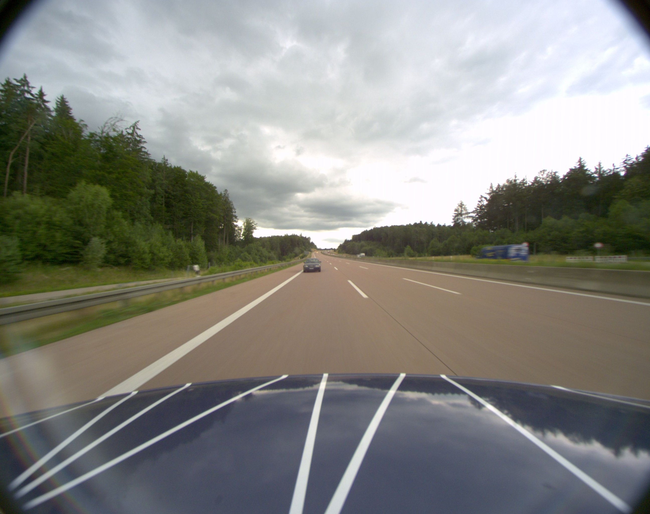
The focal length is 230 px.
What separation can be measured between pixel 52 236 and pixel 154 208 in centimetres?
4364

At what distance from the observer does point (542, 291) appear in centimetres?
930

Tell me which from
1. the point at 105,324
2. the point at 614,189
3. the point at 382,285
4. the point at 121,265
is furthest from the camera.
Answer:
the point at 614,189

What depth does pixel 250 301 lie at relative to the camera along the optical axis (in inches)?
352

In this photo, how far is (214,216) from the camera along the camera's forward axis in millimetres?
79548

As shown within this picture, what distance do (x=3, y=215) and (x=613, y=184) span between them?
417ft

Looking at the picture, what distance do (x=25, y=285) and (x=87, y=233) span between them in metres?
10.1

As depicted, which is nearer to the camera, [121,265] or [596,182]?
[121,265]

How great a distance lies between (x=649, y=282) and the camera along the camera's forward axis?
22.5ft

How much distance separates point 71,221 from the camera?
28.5 metres

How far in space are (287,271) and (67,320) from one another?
69.1 ft

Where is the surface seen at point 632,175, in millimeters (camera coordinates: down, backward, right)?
(-23314, -63371, 84895)

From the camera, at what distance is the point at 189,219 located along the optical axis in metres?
73.7

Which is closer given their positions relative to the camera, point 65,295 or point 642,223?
point 65,295

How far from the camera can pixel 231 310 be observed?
7418 mm

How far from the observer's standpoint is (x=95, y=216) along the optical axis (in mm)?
31770

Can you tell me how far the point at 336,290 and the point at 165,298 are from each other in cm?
697

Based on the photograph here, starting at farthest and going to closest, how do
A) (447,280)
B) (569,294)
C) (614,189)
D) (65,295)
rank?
(614,189) > (65,295) > (447,280) > (569,294)

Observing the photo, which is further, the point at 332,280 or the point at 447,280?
the point at 332,280

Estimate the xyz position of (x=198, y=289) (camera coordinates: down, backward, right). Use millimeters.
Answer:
(1377, -10592, -5926)

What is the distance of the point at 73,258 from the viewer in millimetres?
30207

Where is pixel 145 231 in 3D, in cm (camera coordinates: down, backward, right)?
(-600, -4862, -3859)

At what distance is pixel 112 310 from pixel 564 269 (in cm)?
1638
